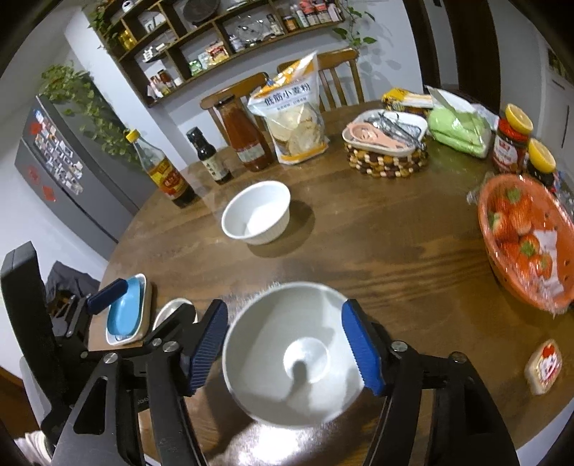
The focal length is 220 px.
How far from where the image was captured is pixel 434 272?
0.220m

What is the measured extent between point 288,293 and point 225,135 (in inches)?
49.88

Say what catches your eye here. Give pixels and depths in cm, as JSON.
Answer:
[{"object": "big bowl", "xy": [290, 351], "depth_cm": 22.5}, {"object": "table", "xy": [394, 244], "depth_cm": 26.3}]

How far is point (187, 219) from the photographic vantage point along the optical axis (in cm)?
48.9

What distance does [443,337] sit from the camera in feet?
0.576

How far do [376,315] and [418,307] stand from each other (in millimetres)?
49

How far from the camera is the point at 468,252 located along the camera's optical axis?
21.1 cm

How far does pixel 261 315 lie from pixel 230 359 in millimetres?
58

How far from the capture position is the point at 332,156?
423 mm

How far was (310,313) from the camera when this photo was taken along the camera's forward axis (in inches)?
8.63

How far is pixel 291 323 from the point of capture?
229mm

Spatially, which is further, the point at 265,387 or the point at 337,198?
the point at 337,198

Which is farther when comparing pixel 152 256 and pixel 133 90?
pixel 133 90

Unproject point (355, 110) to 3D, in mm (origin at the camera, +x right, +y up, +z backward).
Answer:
(200, 382, -520)

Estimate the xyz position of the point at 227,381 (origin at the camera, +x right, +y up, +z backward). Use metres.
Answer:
(-0.055, -0.132, -0.179)

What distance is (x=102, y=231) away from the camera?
1.269 meters

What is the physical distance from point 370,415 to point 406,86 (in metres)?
1.684

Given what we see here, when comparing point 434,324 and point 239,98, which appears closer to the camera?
point 434,324
